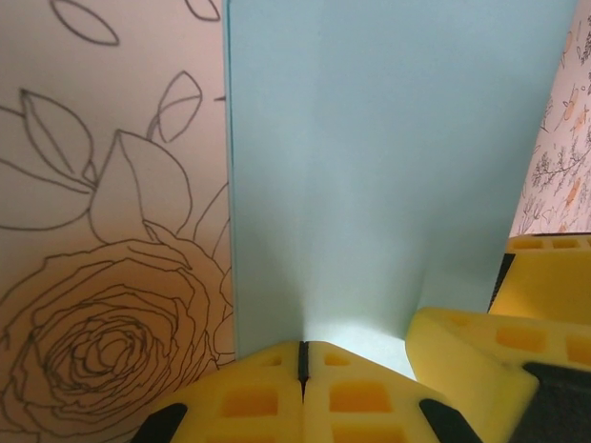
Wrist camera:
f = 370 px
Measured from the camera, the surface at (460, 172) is 110 mm away.
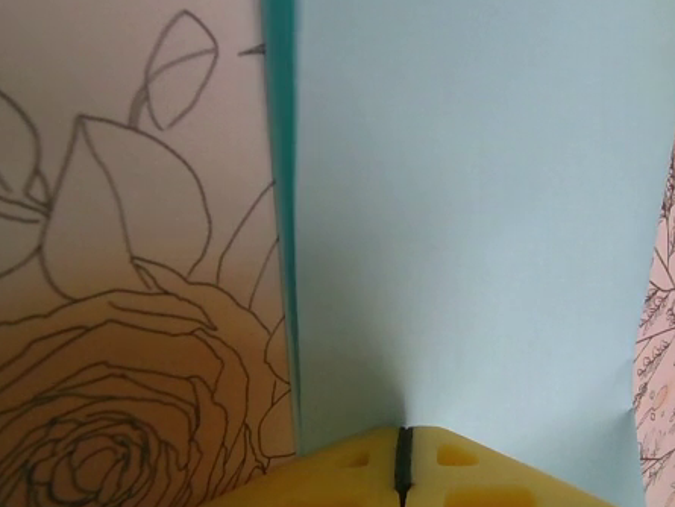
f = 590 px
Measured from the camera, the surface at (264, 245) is 65 mm away.
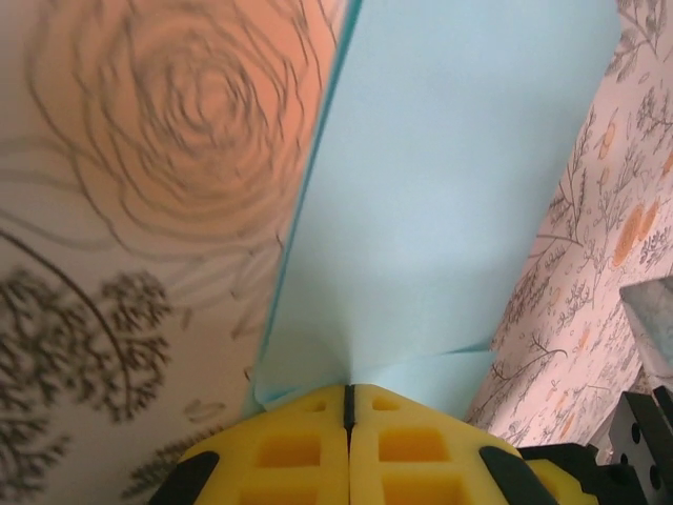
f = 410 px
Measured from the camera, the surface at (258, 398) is 77 mm away.
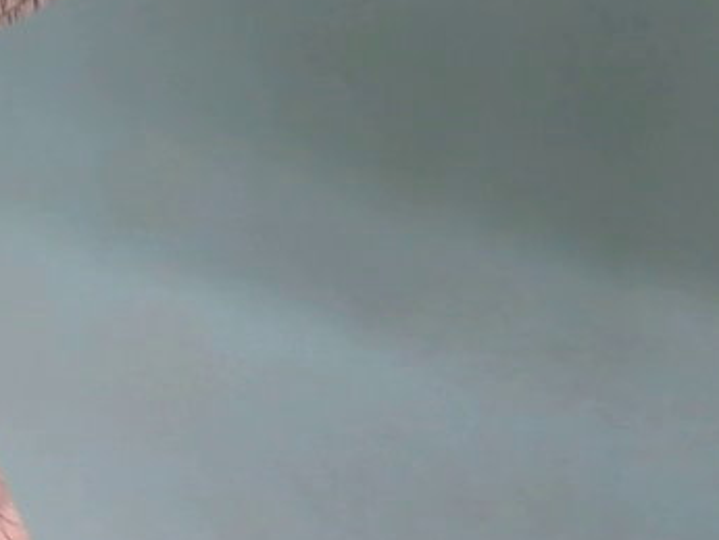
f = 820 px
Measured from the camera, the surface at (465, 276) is 155 mm away.
